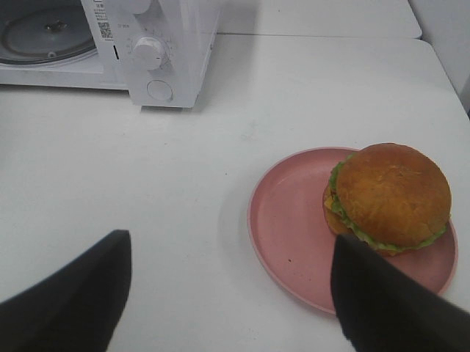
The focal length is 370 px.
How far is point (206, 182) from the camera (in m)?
0.454
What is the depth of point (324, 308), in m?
0.320
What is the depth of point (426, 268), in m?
0.347
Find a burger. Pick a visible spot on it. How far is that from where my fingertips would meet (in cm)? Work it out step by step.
Where the fingertips would meet: at (235, 257), depth: about 12.0 cm
Burger: at (389, 196), depth: about 28.2 cm
Forward = object depth - fingertip depth = 28.2 - 12.0 = 16.2 cm
Right of the fingertips: about 11.8 cm
Down from the fingertips: about -0.5 cm
Straight-line distance = sqrt(forward^2 + right^2 + down^2) = sqrt(16.2^2 + 11.8^2 + (-0.5)^2) = 20.0 cm
